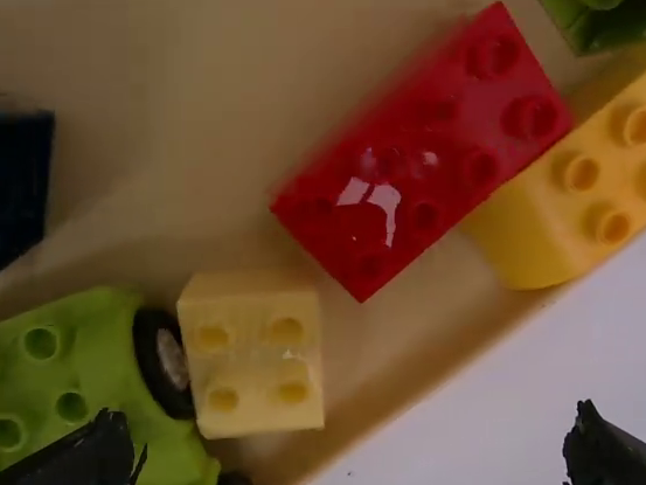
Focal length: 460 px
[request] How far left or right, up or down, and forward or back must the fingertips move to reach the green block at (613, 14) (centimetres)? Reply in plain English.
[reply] 6.1 cm right, 8.1 cm up and 4.9 cm forward in the hand's frame.
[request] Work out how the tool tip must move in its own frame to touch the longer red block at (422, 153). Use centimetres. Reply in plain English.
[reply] 1.7 cm right, 5.3 cm up and 3.1 cm forward in the hand's frame.
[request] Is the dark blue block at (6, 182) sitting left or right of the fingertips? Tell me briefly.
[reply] My answer: left.
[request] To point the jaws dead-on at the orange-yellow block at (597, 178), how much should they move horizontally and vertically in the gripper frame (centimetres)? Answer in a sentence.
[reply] Translate 5.7 cm right and 4.7 cm up.
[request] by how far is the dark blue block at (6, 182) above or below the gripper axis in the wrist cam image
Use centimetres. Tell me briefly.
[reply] 4.9 cm up relative to the gripper axis.
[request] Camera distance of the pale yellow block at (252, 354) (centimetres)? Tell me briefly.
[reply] Around 11.0 cm.
